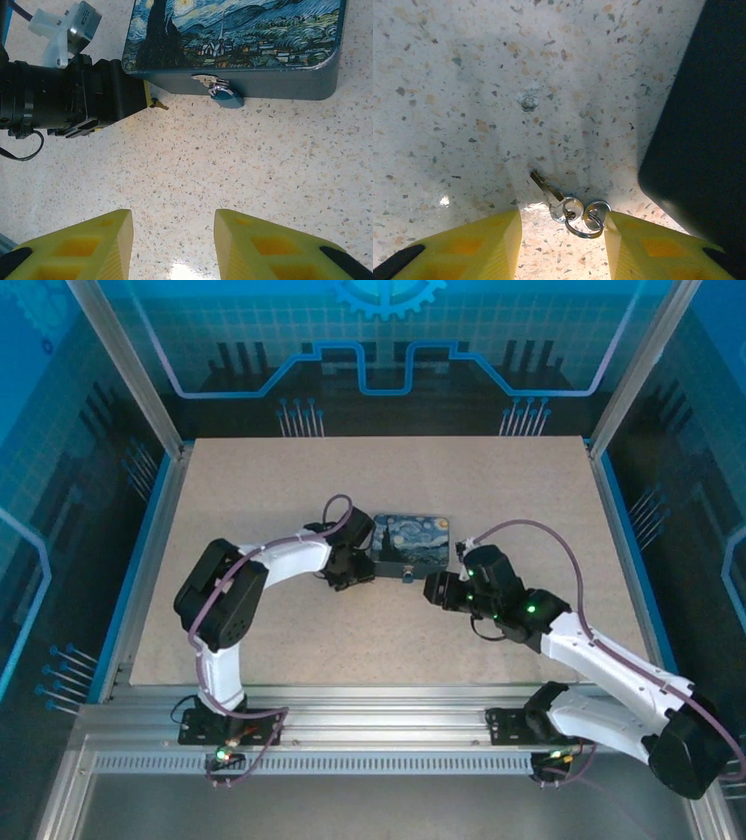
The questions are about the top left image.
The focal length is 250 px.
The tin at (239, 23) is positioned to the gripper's right.
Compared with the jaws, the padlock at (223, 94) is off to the right.
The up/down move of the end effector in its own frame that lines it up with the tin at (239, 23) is 6.1 centimeters up.
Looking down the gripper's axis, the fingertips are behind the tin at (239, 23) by 12.1 centimeters.
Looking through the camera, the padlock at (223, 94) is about 22.0 centimeters away.
